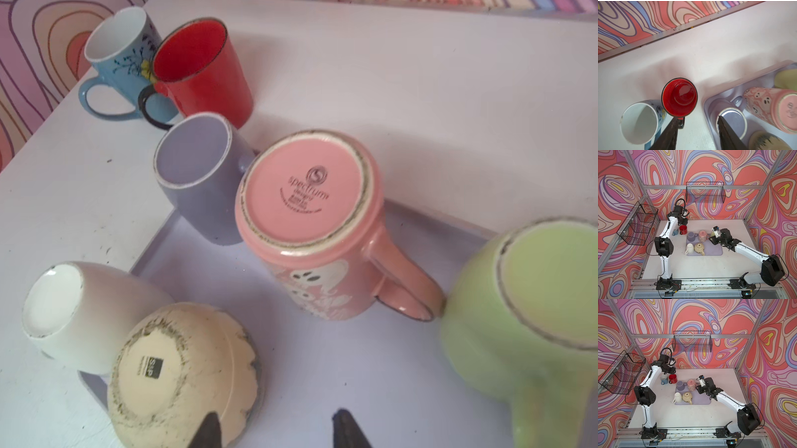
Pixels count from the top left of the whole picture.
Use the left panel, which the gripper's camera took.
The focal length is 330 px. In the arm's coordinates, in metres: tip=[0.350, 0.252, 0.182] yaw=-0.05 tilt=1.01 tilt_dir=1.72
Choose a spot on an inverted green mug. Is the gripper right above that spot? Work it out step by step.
Inverted green mug: at (556, 304)
Where the gripper would land: (340, 433)
Error right in the picture ≈ 0.108 m
Error up in the picture ≈ 0.043 m
Picture right, in the arm's axes = (cos(yaw), sin(yaw)) = (cos(-0.05), sin(-0.05)) = (0.999, -0.050)
Picture up, in the arm's axes = (-sin(yaw), cos(yaw)) = (0.050, 0.999)
Move = error right × picture right + error up × picture up = 0.108 × (0.999, -0.050) + 0.043 × (0.050, 0.999) = (0.110, 0.038) m
New position = tip + move = (0.350, 0.252) + (0.110, 0.038) = (0.460, 0.290) m
Distance to move = √(0.110² + 0.038²) = 0.116 m
Lined up (within 0.02 m)? 0.116 ≥ 0.02, so no
